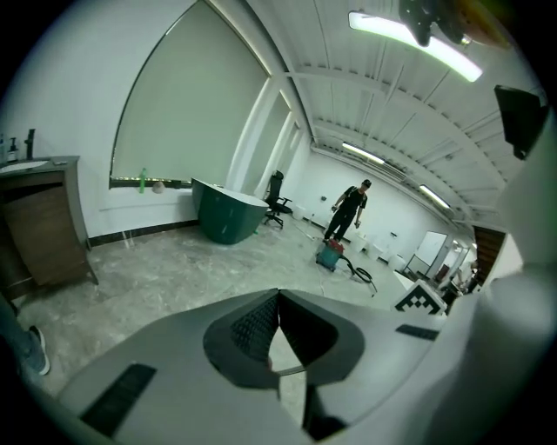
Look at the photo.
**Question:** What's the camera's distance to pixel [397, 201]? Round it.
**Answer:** 371 cm.

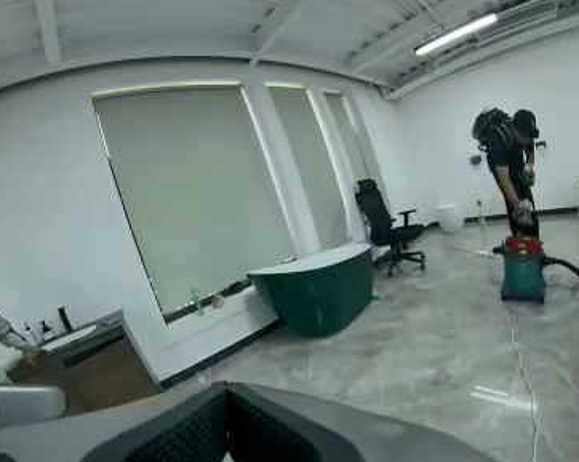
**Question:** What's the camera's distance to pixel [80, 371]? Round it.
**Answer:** 84 cm.

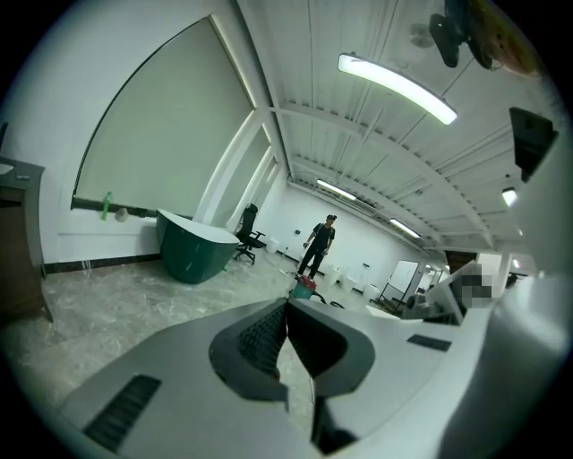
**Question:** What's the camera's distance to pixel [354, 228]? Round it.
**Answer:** 478 cm.

